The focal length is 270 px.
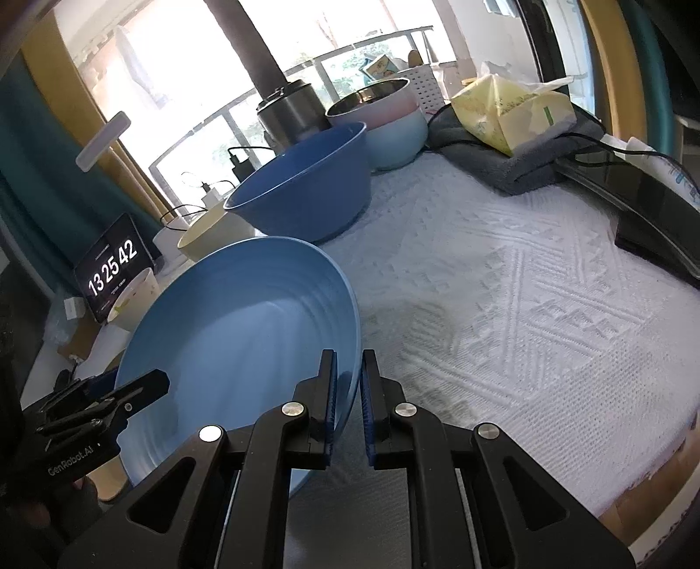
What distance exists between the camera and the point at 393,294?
18.1 centimetres

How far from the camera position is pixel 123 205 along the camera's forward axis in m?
0.44

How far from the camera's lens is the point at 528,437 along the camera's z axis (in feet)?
0.27

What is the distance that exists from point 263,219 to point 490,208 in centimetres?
19.2

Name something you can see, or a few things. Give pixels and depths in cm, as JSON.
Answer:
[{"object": "light blue plate", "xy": [236, 333], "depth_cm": 17.5}]

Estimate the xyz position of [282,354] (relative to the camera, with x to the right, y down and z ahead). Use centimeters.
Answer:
(-3.8, 4.1, 15.3)

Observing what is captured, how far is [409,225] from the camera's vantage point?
0.741 ft

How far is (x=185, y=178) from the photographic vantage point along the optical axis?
5.699 feet

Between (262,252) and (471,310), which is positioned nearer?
(471,310)

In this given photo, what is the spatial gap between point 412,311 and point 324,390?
0.302 feet

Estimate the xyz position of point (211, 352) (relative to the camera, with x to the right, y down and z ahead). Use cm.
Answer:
(-9.6, 4.7, 17.0)

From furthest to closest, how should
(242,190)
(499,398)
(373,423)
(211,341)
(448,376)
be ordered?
(242,190) → (211,341) → (448,376) → (499,398) → (373,423)

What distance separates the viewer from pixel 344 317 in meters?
0.14

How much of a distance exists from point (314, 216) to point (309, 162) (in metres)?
0.13

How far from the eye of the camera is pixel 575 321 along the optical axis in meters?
0.10

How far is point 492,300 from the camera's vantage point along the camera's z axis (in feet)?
0.46

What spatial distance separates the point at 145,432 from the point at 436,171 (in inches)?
14.18

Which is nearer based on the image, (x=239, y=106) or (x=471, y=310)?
(x=471, y=310)
